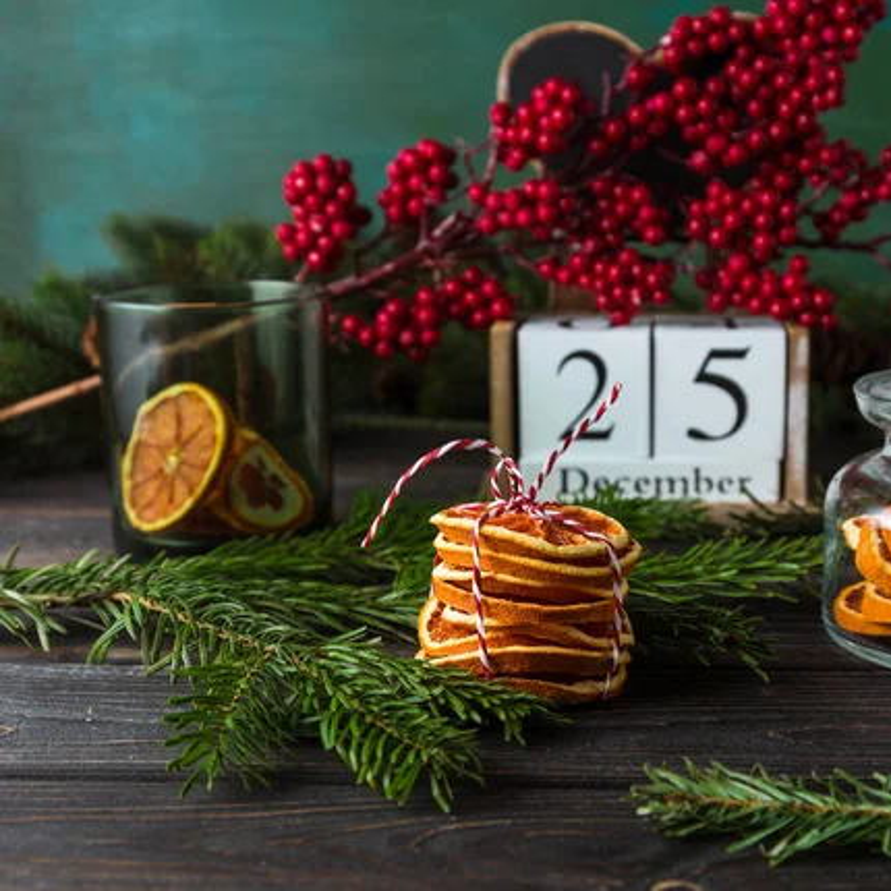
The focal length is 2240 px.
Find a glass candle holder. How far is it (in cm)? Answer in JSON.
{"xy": [214, 413], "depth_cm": 77.3}
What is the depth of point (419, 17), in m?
1.114
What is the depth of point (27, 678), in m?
0.672
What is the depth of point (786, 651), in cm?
69.4
